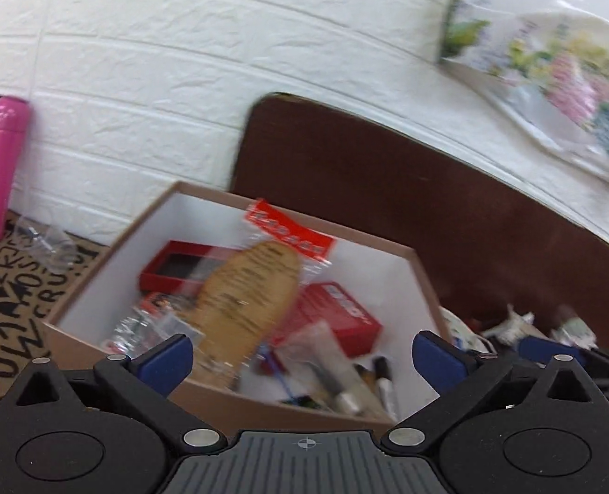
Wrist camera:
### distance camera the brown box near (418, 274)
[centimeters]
38.0 centimeters

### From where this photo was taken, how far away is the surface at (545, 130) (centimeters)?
35.4 centimeters

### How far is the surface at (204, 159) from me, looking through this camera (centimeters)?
39.3 centimeters

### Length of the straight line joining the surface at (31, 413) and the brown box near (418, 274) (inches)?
14.9 inches

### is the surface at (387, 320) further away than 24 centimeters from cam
yes

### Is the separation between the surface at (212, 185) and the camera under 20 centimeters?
no

